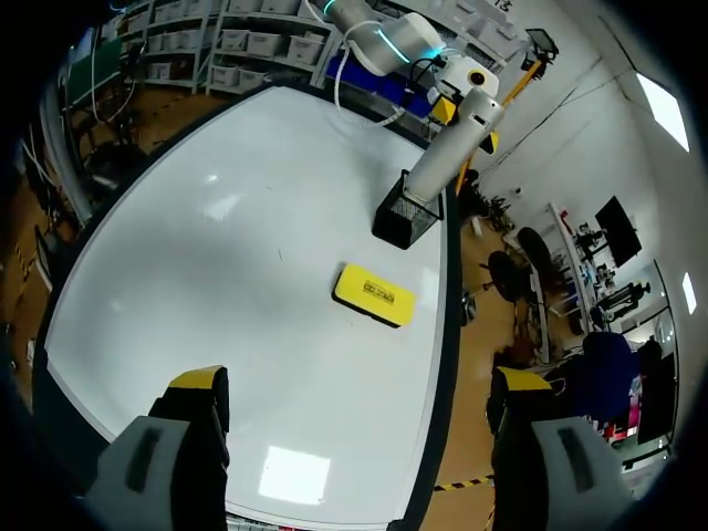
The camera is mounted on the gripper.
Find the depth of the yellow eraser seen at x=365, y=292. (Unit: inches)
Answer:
12 inches, roughly.
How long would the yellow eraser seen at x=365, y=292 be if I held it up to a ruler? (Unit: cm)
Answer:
close to 11 centimeters
